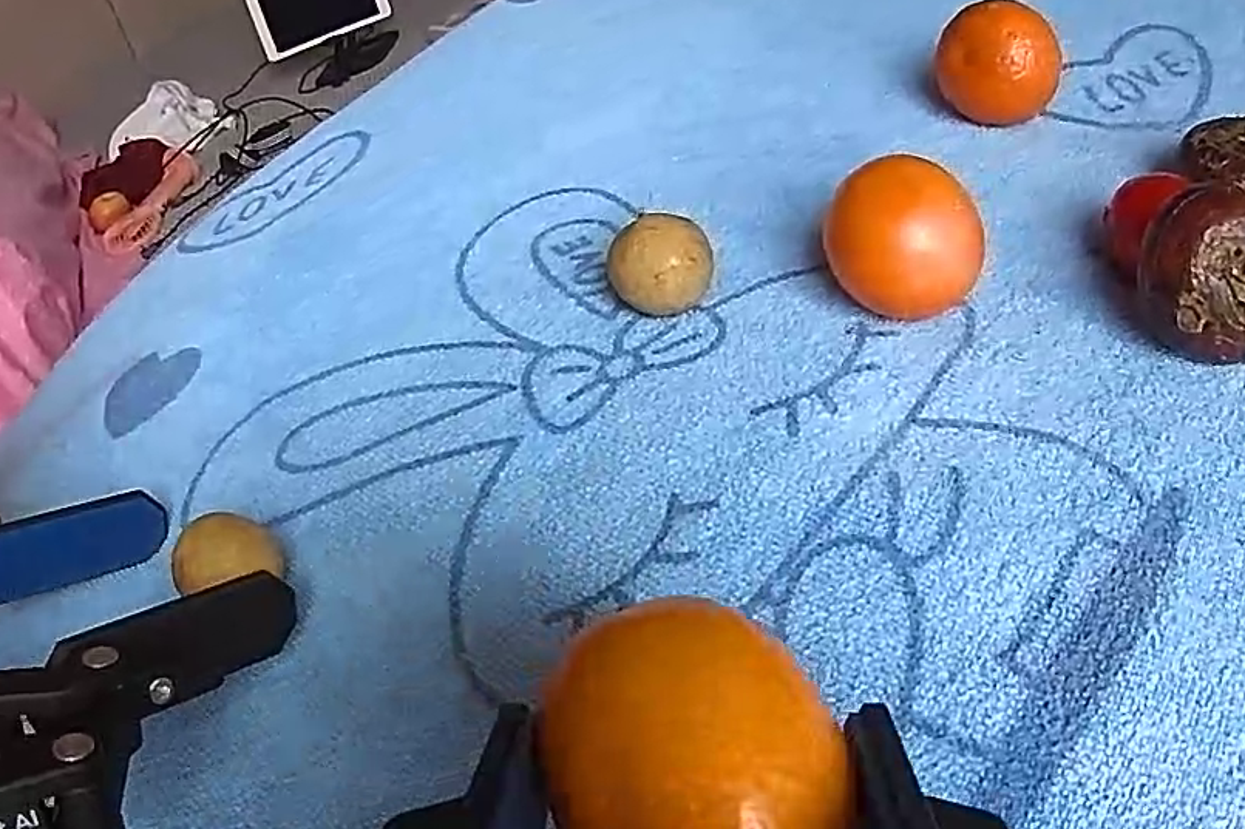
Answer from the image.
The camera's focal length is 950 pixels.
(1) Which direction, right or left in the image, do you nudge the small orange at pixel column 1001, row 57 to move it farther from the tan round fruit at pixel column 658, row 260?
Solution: right
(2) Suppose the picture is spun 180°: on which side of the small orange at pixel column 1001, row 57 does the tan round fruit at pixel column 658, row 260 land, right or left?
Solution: right
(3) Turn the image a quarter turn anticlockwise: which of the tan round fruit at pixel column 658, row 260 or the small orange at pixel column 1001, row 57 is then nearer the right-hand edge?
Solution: the tan round fruit
